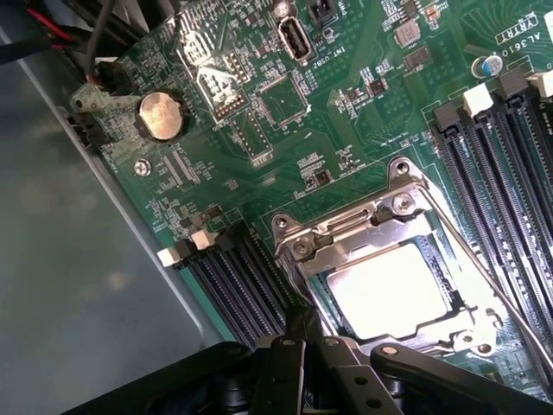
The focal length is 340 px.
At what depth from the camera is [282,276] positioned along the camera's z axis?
6.45 inches

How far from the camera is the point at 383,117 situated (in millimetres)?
132

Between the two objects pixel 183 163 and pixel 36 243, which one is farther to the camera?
pixel 183 163

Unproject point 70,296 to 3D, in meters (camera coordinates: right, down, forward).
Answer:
(-0.075, 0.031, 0.123)

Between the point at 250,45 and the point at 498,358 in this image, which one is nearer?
the point at 250,45

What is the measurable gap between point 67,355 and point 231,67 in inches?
4.77

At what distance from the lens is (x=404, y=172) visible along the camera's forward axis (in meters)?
0.137

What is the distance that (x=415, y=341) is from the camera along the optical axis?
0.508 feet

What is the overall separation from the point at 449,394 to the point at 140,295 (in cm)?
12.5

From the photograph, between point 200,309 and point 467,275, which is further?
point 200,309

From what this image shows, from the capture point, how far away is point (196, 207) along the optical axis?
16.2 cm

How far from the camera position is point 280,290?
0.165 m

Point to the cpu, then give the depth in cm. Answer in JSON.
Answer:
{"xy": [390, 296], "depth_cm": 14.9}

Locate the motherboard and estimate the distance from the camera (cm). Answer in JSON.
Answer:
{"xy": [259, 104], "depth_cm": 14.0}

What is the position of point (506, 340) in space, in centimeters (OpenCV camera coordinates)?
(10.5, 5.8, 15.2)

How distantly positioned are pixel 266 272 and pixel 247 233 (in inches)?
0.82

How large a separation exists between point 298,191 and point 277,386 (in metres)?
0.086

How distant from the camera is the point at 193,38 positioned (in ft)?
0.447

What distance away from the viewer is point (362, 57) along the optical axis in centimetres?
12.6
